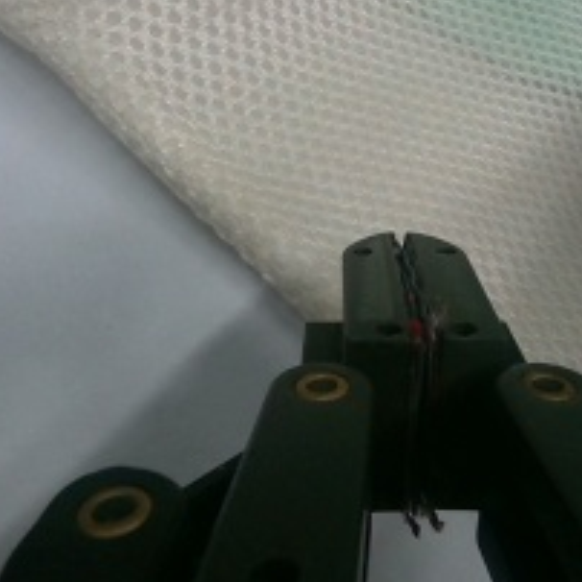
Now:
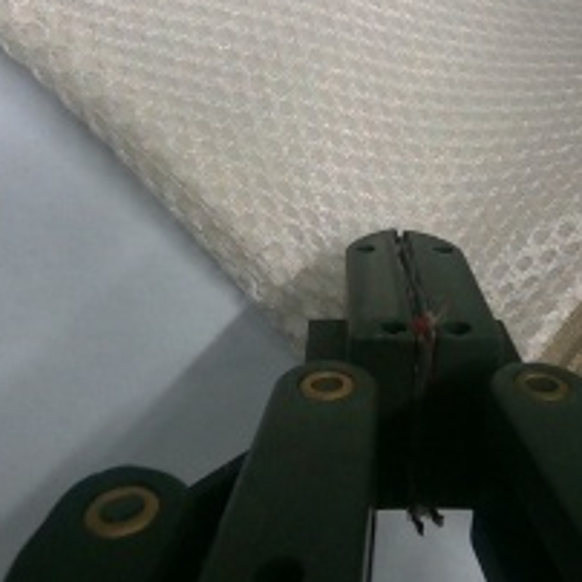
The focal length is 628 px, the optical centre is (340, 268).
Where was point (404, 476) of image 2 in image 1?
on the gripper
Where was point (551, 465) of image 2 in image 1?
on the gripper
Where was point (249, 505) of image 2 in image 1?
on the gripper
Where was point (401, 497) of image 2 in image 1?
on the gripper
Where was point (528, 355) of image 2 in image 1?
out of view
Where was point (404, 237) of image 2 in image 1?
on the gripper
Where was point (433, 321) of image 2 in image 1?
on the gripper
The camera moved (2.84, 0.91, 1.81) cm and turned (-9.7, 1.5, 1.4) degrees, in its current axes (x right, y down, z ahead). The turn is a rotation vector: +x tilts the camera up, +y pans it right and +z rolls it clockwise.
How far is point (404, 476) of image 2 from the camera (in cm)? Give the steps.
Same point in image 1: it moves with the camera, so can't triangulate
Depth ≈ 7.8 cm
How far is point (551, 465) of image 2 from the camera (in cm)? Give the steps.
Same point in image 1: it moves with the camera, so can't triangulate
Depth ≈ 5.8 cm
